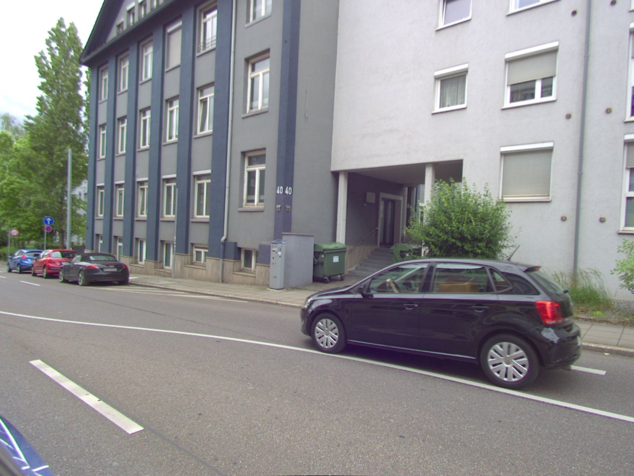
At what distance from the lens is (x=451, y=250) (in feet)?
32.9

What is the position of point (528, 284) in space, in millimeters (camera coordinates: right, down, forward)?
(2525, 543, 4697)

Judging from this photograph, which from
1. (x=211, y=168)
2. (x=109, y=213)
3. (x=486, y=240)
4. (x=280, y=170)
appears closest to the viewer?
(x=486, y=240)

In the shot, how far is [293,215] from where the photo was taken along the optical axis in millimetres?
14749

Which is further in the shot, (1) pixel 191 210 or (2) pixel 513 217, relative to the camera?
(1) pixel 191 210

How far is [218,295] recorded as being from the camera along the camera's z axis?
43.2 feet

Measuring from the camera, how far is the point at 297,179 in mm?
14863

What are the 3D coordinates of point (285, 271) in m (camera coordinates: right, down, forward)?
(-1.13, 1.16, 14.06)

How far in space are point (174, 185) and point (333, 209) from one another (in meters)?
8.79

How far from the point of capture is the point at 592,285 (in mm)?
4003

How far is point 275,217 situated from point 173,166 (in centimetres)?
824

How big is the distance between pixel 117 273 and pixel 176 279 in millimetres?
2985

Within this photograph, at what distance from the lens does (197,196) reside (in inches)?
737

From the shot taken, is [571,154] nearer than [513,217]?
Yes

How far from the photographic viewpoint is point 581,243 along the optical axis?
1039cm

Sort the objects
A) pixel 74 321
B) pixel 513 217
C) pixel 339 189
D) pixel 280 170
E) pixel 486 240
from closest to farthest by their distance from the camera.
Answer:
pixel 74 321 < pixel 486 240 < pixel 513 217 < pixel 280 170 < pixel 339 189

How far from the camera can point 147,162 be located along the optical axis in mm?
21710

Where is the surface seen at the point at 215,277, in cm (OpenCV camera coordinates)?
(-429, 165, 1679)

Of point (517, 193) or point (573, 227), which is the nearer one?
point (573, 227)

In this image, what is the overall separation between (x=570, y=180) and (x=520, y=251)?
2277mm

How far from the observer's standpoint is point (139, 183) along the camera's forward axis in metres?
22.7

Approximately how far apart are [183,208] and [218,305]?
353 inches

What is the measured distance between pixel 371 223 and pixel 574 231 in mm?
9244
